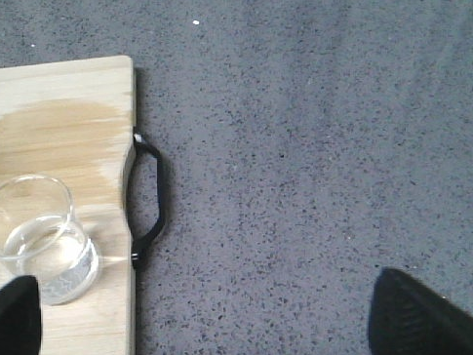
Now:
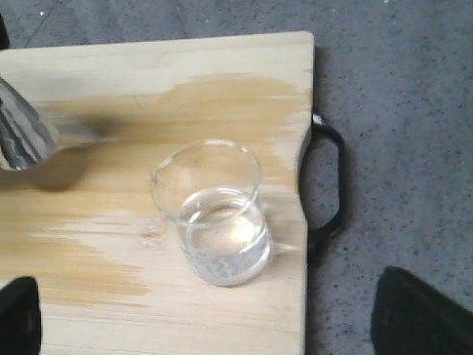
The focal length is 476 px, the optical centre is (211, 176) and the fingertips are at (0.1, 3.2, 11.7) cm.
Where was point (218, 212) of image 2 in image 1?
[47, 237]
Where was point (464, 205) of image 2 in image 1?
[258, 199]
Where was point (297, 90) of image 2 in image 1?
[119, 112]
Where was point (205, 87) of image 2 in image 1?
[32, 115]
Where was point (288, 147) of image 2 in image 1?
[112, 167]
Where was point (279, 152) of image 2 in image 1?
[105, 172]
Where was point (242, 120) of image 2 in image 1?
[69, 145]
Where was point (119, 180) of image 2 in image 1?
out of view
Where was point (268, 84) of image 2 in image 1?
[93, 108]
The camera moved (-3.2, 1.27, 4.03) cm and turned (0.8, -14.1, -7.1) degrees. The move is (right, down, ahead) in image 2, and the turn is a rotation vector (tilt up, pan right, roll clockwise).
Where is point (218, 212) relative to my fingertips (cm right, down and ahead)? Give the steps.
Match in image 1: (47, 237)
Lens distortion: small
Corrected for the turn = (47, 237) rotated by (-0.8, 14.1, 7.1) degrees = (163, 228)
Parallax in x = 163 - 218 = -55 px
Pixels from centre = 163 - 211 = -48 px
Depth = (focal length * move right - pixels from centre * move ahead) / parallax = (476 * (-3.2) - (-48) * 4.03) / (-55) = (-1523.2 - (-193.44)) / (-55) = -1329.76 / (-55) = 24.2 cm
Right of the camera = (x - centre x) * depth / focal length = (218 - 211) * 24.2 / 476 = 0.4 cm
Down from the camera = (y - centre y) * depth / focal length = (212 - 176) * 24.2 / 476 = 1.8 cm
Offset = (right, down, depth) - fingertips = (0.4, 1.8, 24.2) - (0.1, 3.2, 11.7) = (0.3, -1.4, 12.5) cm
Between the fingers? no
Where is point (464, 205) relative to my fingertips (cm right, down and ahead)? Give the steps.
Match in image 1: (258, 199)
Lens distortion: small
Corrected for the turn = (258, 199) rotated by (-0.8, 14.1, 7.1) degrees = (378, 221)
Parallax in x = 378 - 464 = -86 px
Pixels from centre = 378 - 211 = 167 px
Depth = (focal length * move right - pixels from centre * move ahead) / parallax = (476 * (-3.2) - 167 * 4.03) / (-86) = (-1523.2 - 673.01) / (-86) = -2196.21 / (-86) = 25.5 cm
Right of the camera: about 13.4 cm
Down from the camera: about 1.5 cm
Offset = (right, down, depth) - fingertips = (13.4, 1.5, 25.5) - (0.1, 3.2, 11.7) = (13.3, -1.7, 13.8) cm
Between the fingers? no
